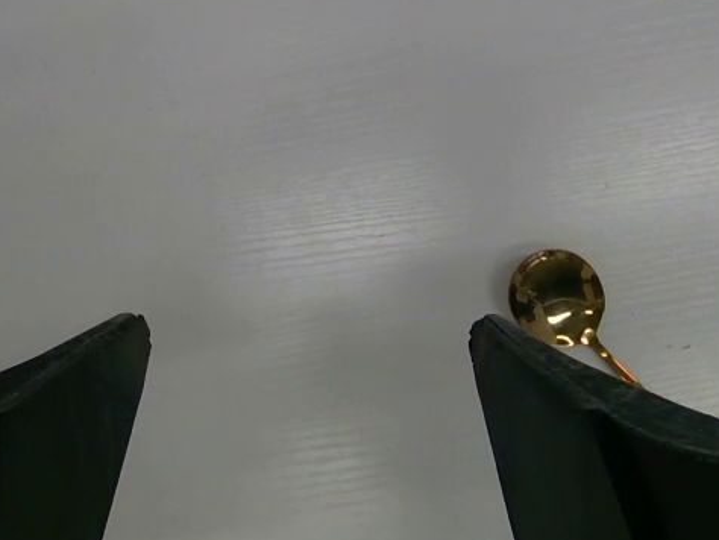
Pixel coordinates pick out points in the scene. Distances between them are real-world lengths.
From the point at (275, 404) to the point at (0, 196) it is 7 inches.
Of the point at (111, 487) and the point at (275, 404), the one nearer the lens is the point at (111, 487).
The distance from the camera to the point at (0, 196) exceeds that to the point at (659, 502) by 9 inches.
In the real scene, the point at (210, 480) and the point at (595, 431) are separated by 10 inches, point to point.
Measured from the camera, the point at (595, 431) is 3 inches away.
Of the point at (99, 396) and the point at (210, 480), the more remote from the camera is the point at (210, 480).
